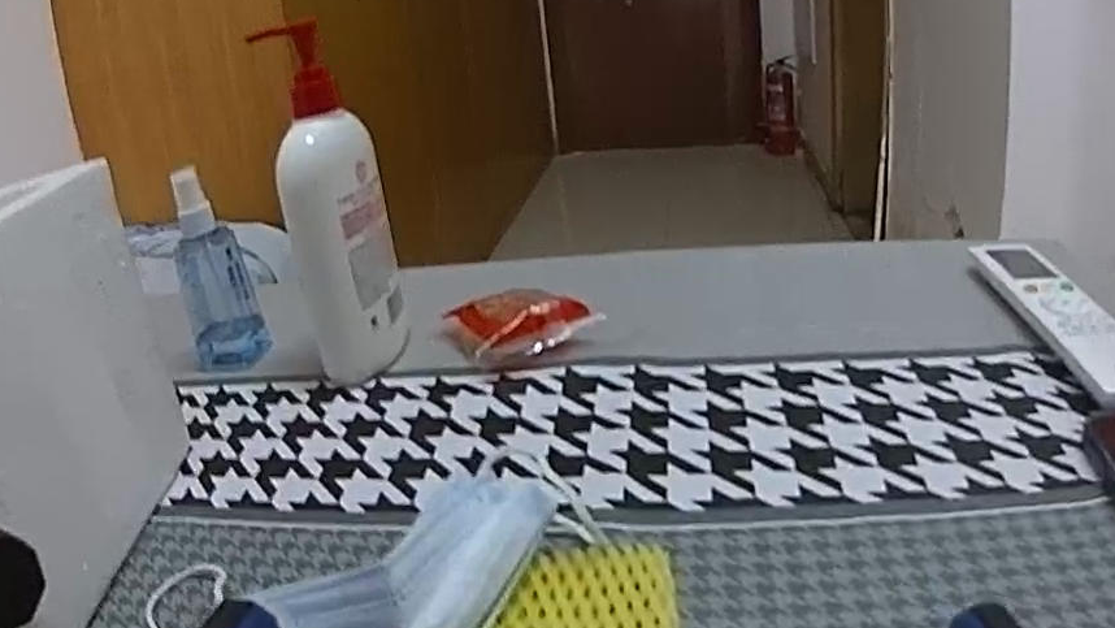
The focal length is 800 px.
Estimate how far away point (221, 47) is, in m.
1.317
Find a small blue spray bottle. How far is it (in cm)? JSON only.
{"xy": [215, 287], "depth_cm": 44.6}
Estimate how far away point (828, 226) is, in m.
2.732
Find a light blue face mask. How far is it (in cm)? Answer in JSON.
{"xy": [403, 600], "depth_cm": 22.1}
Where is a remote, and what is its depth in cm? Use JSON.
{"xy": [1072, 323], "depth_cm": 38.0}
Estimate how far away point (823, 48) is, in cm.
274.1
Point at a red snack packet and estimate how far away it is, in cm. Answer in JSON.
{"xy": [520, 323], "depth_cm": 42.1}
